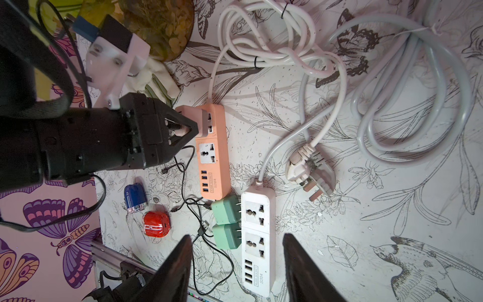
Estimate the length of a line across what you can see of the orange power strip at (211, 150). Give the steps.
True size ≈ 15.8 cm
Opposite edges: (208, 104), (216, 199)
Size in the image = √((216 - 208)² + (199 - 104)²) = 95 px
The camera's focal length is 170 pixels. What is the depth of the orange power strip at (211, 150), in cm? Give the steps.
Depth = focal length · true size / size in the image = 170 · 15.8 / 95 = 28.3 cm
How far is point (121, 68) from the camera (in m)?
0.178
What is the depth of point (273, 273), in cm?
28.1
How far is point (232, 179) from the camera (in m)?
0.320
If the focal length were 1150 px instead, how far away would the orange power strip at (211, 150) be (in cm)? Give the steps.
Depth = focal length · true size / size in the image = 1150 · 15.8 / 95 = 191.3 cm
